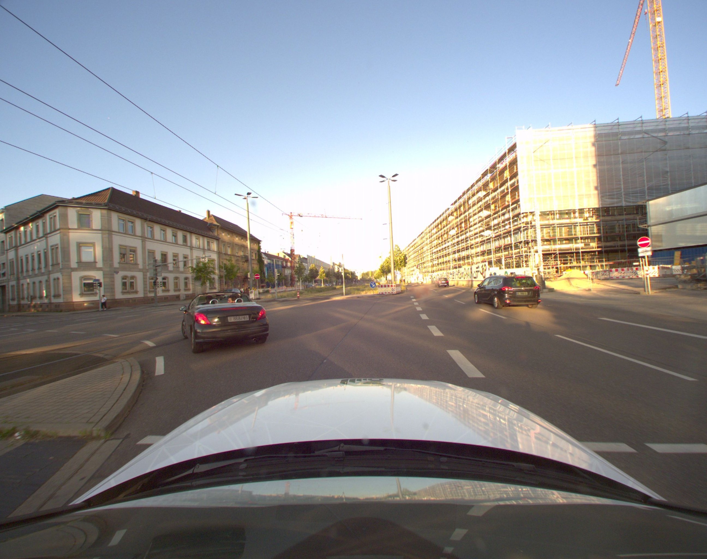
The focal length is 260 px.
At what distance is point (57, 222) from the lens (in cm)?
3055

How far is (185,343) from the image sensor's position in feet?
23.7

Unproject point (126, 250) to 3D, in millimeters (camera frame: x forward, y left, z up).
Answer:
(34209, 29975, 3508)

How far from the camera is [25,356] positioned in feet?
22.2

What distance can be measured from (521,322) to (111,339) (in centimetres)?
1340

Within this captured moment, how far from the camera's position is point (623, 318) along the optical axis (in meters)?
9.02

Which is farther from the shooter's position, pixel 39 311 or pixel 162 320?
pixel 39 311

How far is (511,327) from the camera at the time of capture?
7869 mm

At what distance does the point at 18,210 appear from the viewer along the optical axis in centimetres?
4231

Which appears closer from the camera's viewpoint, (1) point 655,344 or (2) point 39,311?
(1) point 655,344

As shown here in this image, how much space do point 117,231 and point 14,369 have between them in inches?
1451

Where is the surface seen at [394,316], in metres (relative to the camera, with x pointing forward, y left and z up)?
(11.08, -1.49, -1.58)

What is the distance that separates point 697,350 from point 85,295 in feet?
151

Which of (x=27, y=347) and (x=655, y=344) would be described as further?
(x=27, y=347)

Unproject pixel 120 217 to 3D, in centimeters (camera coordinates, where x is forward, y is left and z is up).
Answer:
(3362, 3026, 763)

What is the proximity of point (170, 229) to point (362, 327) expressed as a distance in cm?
4623

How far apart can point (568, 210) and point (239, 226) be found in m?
73.9

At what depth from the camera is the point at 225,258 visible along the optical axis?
58443 millimetres

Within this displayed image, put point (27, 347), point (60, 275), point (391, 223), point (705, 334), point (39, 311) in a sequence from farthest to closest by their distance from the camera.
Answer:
1. point (39, 311)
2. point (60, 275)
3. point (391, 223)
4. point (27, 347)
5. point (705, 334)

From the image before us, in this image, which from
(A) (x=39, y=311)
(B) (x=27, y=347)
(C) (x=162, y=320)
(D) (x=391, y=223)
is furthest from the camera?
(A) (x=39, y=311)

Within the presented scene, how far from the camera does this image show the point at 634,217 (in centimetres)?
3675

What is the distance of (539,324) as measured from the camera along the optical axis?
8.26 meters

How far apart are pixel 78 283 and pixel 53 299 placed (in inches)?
192
